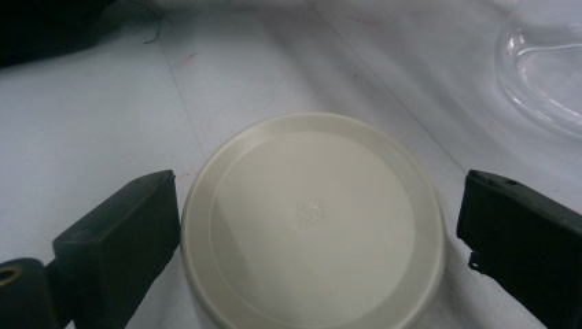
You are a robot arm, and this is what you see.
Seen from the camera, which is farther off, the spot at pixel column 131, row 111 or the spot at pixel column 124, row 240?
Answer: The spot at pixel column 131, row 111
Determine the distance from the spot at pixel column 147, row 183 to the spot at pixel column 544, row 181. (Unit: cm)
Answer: 14.3 centimeters
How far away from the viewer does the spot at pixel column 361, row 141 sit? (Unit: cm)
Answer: 10.9 centimeters
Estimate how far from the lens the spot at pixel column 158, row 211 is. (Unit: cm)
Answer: 7.6 centimeters
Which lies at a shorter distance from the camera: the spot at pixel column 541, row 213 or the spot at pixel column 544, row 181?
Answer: The spot at pixel column 541, row 213
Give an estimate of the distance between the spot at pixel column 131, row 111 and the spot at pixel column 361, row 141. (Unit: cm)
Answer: 11.2 centimeters
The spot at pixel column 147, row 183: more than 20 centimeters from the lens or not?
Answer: No
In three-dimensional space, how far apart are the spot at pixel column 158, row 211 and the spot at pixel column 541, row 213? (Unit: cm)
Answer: 8.8 centimeters
